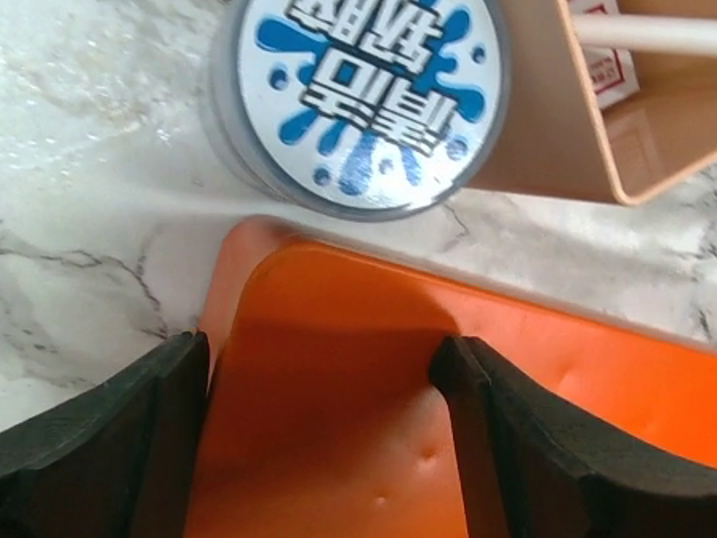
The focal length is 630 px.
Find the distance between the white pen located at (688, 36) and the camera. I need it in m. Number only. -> 0.17
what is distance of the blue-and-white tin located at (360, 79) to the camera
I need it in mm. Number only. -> 134
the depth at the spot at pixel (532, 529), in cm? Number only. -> 8
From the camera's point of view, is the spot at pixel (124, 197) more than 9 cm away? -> yes
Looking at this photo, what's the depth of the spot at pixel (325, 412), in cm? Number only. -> 14
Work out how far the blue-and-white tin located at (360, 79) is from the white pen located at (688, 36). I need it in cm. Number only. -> 10
